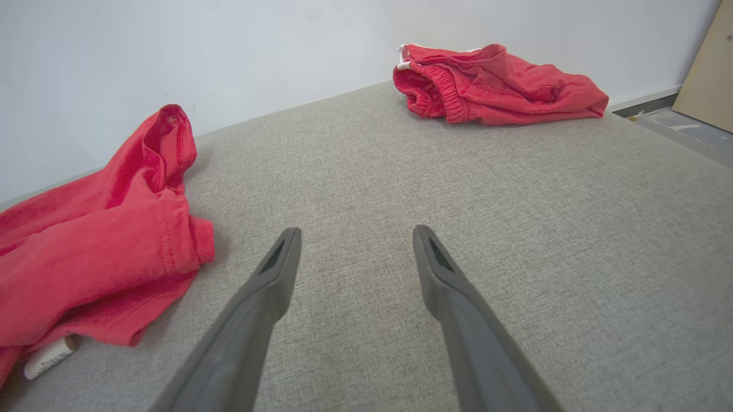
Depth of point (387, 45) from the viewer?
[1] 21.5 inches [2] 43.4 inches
1
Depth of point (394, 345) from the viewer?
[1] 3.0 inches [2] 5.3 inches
2
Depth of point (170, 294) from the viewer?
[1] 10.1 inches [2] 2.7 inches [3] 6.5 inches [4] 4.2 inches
3
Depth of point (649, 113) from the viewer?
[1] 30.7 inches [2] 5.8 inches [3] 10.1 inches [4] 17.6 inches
1
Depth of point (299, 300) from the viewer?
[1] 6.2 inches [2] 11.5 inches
1
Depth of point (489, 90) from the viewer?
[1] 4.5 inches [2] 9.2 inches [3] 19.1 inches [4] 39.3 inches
2
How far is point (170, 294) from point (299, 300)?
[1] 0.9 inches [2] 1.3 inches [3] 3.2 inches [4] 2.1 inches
3
